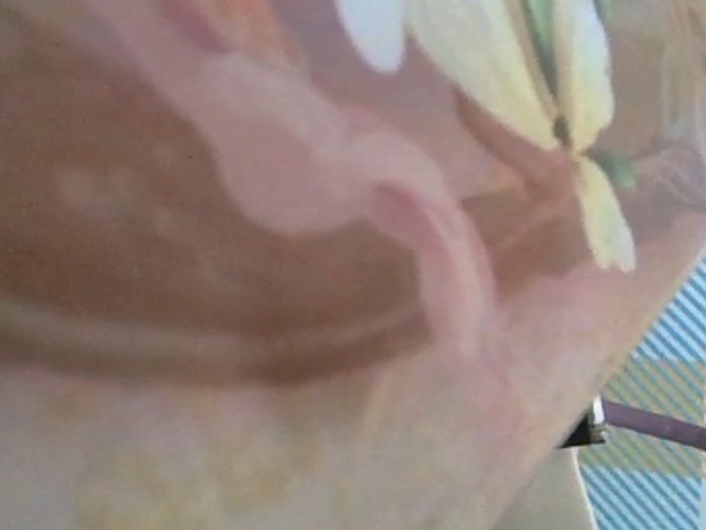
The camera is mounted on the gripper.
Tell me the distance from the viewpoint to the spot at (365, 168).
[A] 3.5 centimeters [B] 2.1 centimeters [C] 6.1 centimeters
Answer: C
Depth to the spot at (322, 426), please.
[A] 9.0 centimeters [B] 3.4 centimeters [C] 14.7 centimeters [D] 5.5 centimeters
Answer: D
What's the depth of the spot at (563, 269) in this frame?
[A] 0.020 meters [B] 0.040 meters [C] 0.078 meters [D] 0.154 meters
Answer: C
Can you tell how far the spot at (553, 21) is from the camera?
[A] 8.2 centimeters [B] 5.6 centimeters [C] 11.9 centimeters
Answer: A
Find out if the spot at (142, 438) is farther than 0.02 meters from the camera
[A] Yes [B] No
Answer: A
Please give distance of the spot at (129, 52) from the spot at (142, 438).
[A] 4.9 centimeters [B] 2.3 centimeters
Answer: B
